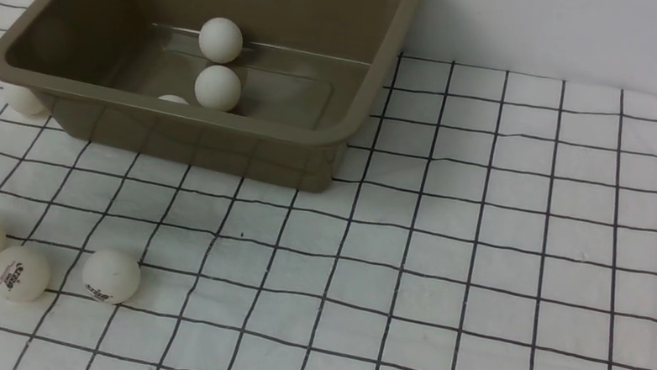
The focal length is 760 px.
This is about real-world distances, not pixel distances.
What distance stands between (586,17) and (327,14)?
217mm

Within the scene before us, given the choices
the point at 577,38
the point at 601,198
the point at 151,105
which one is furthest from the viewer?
the point at 577,38

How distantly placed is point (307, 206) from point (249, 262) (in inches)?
2.73

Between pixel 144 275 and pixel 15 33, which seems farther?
pixel 15 33

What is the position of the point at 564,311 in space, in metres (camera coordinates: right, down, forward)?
(0.161, 0.087, 0.526)

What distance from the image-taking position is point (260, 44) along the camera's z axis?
2.430 ft

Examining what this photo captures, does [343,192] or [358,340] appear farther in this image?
[343,192]

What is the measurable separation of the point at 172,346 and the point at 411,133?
0.273 metres

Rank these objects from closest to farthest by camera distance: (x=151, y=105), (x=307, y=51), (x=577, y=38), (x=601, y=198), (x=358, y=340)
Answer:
(x=358, y=340), (x=151, y=105), (x=601, y=198), (x=577, y=38), (x=307, y=51)

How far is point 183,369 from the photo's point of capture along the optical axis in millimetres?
498

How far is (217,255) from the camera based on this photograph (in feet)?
1.854

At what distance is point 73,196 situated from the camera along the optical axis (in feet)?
2.004

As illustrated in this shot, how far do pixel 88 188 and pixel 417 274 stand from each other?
0.276 metres

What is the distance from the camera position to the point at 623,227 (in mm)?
576

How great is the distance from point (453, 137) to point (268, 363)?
0.259 meters

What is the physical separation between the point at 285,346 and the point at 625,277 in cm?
24.3

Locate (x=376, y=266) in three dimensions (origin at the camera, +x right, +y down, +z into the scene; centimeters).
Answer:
(3.5, 6.0, 55.4)

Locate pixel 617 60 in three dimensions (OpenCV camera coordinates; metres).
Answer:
(0.240, -0.103, 0.662)

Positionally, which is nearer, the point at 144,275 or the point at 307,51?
the point at 144,275

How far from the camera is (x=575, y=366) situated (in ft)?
1.629

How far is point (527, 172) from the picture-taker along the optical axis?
61.7 cm

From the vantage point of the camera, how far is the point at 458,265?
1.820 ft

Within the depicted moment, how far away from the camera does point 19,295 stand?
20.82 inches
